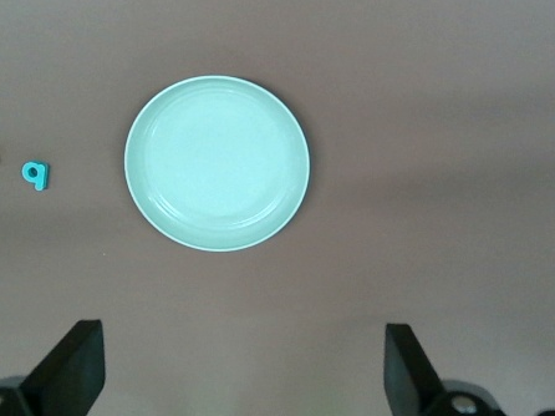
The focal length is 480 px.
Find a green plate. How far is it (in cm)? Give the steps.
Location: (217, 162)
Edge pixels: (125, 163), (310, 163)
Size in the image = 310 - 125 = 185 px
Real size ≈ 19.9 cm
Distance = focal length · real size / size in the image = 480 · 19.9 / 185 = 51.6 cm
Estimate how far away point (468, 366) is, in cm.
63.6
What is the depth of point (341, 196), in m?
0.557
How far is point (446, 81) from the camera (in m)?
0.520
